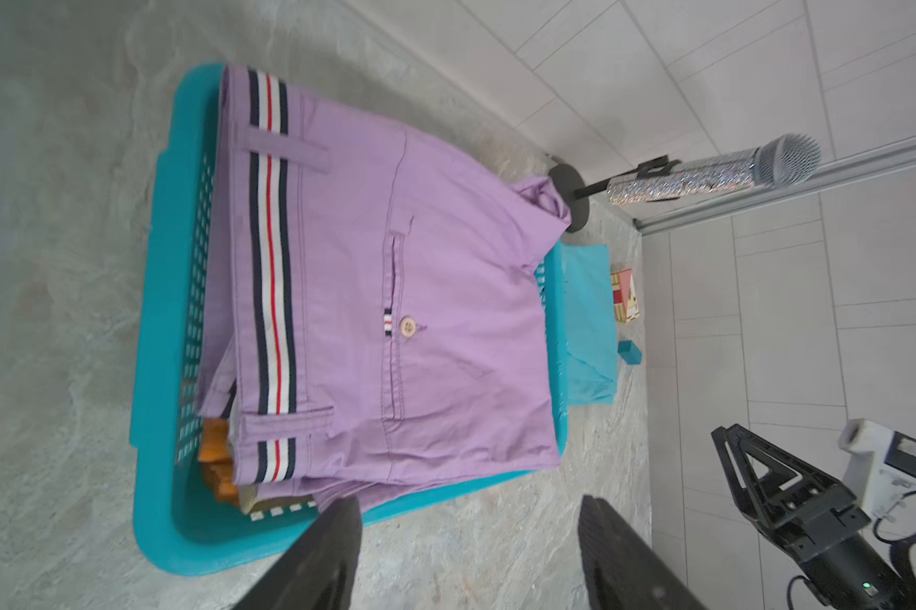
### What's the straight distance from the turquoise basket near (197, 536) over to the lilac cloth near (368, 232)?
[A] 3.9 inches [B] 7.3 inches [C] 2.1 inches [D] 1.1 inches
B

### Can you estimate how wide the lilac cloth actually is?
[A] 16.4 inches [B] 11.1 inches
B

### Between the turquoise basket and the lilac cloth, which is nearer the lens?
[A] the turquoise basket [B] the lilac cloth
A

